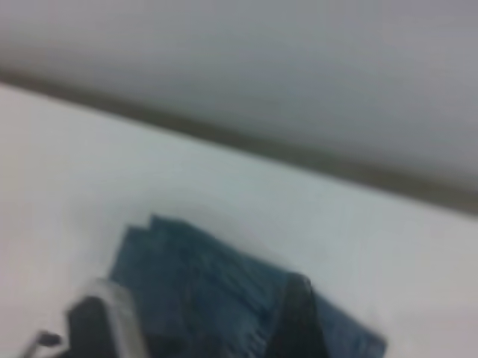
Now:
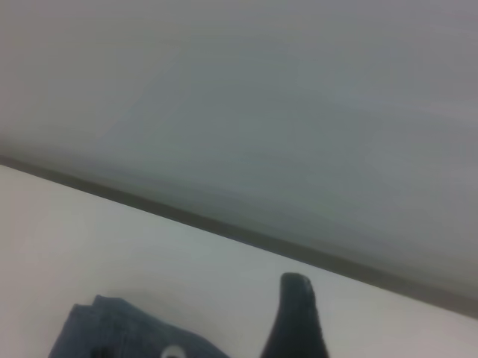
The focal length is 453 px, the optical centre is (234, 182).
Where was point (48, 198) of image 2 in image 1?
out of view
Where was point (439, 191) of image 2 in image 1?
[466, 63]
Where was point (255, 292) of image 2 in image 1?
[232, 207]
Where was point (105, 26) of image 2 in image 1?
out of view
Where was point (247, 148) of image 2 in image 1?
[204, 22]
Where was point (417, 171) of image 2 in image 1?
[436, 36]
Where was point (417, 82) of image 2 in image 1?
out of view
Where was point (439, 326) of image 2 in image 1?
[456, 235]
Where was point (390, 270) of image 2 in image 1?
[398, 168]
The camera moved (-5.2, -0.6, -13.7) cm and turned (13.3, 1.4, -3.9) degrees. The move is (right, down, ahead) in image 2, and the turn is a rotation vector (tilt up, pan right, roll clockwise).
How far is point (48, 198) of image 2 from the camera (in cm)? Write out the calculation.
In image 1: out of view, so can't triangulate
Depth by eye ≈ 83.2 cm
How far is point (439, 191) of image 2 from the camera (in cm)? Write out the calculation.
In image 1: (466, 63)
Lens distortion: small
With the camera's turn undone = (466, 63) rotated by (-13.3, -1.4, 3.9) degrees = (450, 186)
Disparity in x = 450 - 439 = 11 px
Pixels from centre = 450 - 234 = 216 px
Depth = (focal length · move right - pixels from centre · move ahead) / disparity = (453 · (-5.2) - 216 · (-13.7)) / 11 = (-2355.6 - (-2959.2)) / 11 = 603.6 / 11 = 54.9 cm
